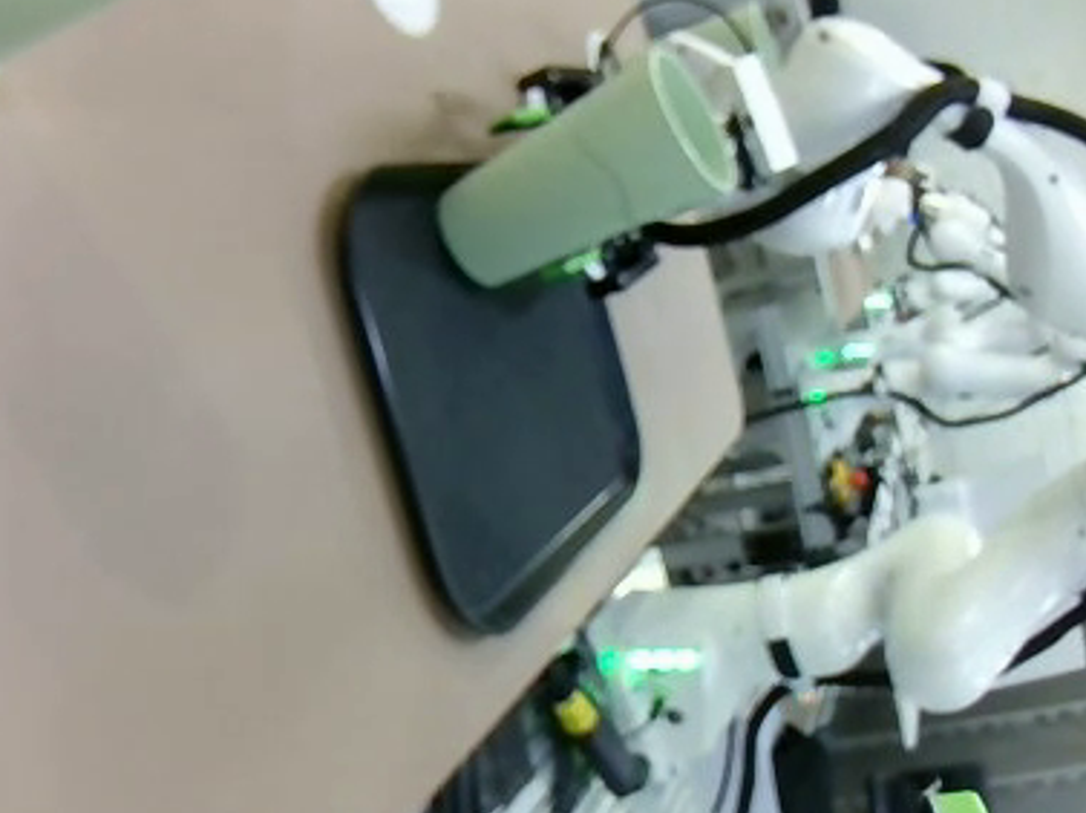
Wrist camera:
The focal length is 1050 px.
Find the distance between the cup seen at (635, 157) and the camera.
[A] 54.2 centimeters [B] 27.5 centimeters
[A] 54.2 centimeters
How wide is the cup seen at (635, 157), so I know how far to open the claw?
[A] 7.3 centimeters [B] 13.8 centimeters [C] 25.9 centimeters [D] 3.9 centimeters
[A] 7.3 centimeters
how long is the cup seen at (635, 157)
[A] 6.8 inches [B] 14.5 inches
[A] 6.8 inches
